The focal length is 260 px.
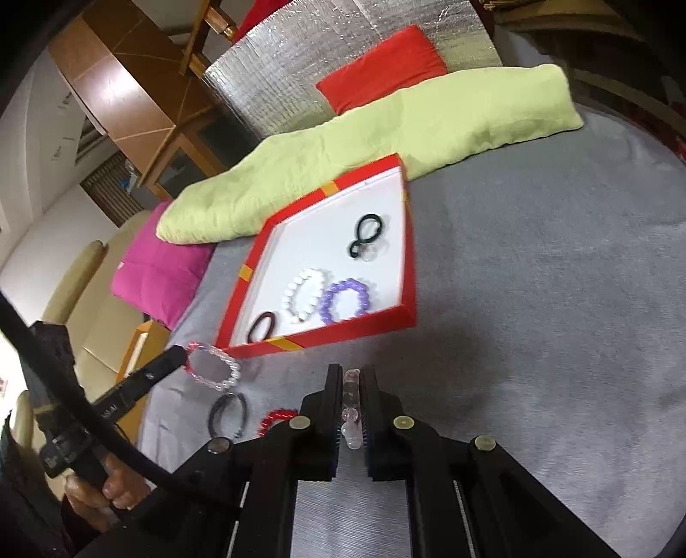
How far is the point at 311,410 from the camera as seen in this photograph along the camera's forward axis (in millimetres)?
84

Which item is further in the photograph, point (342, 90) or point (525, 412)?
point (342, 90)

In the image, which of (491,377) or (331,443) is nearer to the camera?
(331,443)

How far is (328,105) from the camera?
0.760m

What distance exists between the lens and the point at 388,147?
0.347 m

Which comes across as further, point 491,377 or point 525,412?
point 491,377

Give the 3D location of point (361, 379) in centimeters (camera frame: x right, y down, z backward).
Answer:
(0.6, 3.3, -11.1)

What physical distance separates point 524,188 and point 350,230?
215 millimetres

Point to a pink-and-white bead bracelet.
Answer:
[213,364]

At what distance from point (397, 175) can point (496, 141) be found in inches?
6.19

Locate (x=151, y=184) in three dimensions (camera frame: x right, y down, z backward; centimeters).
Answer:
(-91.0, -54.8, -87.7)

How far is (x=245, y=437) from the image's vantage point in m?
0.225

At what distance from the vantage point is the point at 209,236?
1.638 feet

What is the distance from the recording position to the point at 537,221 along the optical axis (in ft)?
0.615

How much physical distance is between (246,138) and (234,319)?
36.76 inches

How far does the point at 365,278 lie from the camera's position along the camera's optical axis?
0.837 ft

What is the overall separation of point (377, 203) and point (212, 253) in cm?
47.5

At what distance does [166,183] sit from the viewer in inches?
35.14
